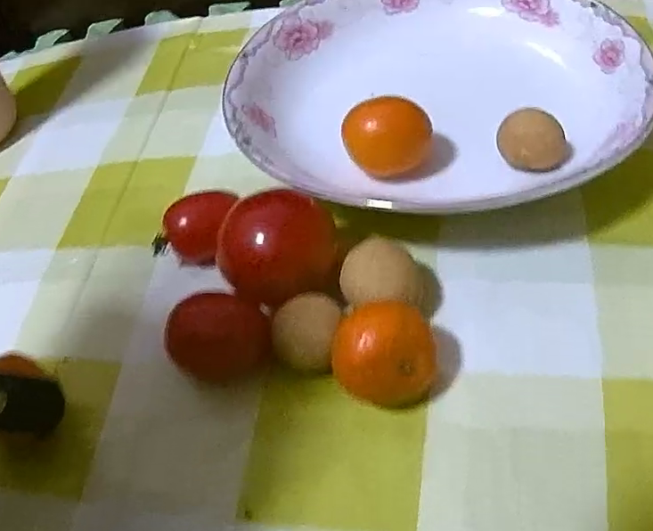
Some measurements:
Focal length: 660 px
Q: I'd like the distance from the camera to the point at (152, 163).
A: 304 mm
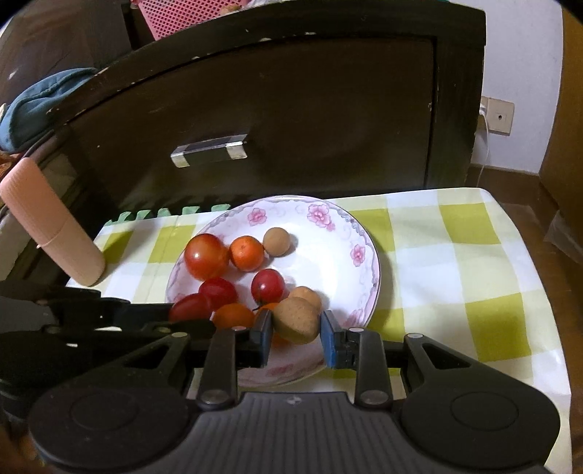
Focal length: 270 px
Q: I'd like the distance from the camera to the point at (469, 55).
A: 141 mm
